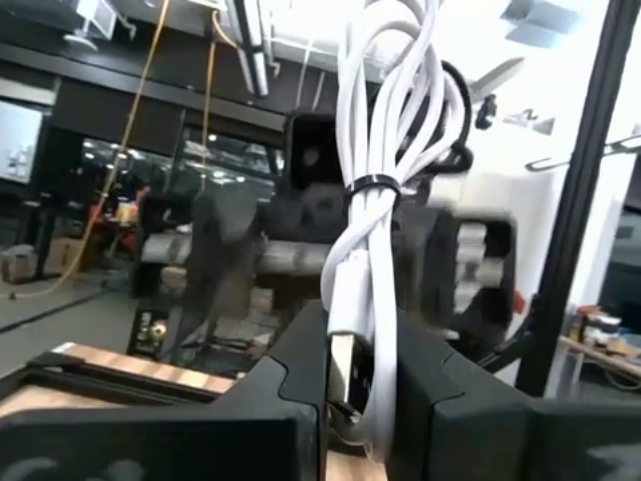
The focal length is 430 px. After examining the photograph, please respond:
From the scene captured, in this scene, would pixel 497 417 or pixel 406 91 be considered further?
pixel 406 91

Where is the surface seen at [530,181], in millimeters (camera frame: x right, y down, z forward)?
(2156, -610, 4514)

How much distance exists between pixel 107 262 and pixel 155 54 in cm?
220.1

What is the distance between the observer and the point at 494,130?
15.531 ft

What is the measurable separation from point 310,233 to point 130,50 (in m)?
4.931

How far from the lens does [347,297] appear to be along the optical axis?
91 mm

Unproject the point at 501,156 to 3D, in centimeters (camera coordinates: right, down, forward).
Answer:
(191.8, -88.6, 466.5)

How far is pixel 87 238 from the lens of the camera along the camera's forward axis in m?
4.229

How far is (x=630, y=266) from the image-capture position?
475.8cm

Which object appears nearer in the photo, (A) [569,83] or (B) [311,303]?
(B) [311,303]

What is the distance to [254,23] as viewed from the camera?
2.976 meters

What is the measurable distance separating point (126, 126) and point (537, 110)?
421.4 centimetres

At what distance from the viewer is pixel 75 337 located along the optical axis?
116.04 inches

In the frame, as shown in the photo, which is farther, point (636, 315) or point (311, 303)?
point (636, 315)

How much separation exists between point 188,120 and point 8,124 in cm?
169.9

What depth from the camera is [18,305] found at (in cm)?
324.8

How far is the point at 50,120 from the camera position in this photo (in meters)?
4.199
